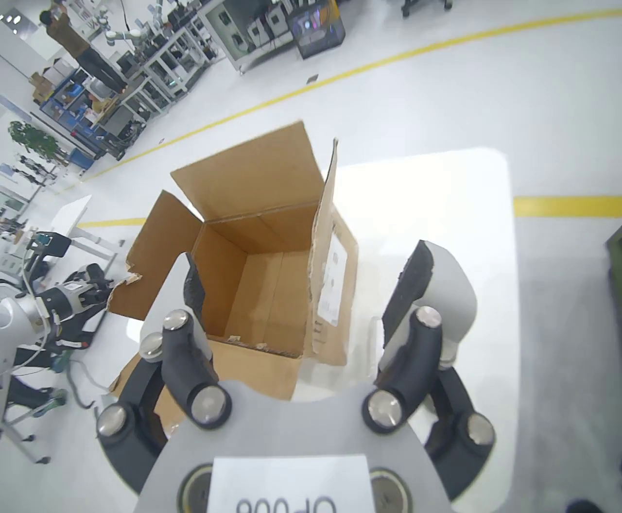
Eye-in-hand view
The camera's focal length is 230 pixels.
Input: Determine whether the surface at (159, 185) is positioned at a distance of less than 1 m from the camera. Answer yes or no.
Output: no
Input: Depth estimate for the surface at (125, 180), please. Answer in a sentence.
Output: The camera sees the surface at (125, 180) at a depth of 3.54 m.
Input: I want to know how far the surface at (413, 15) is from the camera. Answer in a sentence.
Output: The distance between the lens and the surface at (413, 15) is 1.95 m.
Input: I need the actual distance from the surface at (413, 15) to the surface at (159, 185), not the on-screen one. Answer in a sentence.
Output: The real-world distance between the surface at (413, 15) and the surface at (159, 185) is approximately 3.20 m.
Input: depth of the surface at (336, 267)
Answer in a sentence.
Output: The depth at the surface at (336, 267) is 0.37 m.
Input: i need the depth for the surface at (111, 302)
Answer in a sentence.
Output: The camera is separated from the surface at (111, 302) by 0.33 m.
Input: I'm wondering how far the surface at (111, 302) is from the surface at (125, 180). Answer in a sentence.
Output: The 3D distance between the surface at (125, 180) and the surface at (111, 302) comes to 4.18 m.
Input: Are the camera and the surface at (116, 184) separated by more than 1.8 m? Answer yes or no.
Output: yes
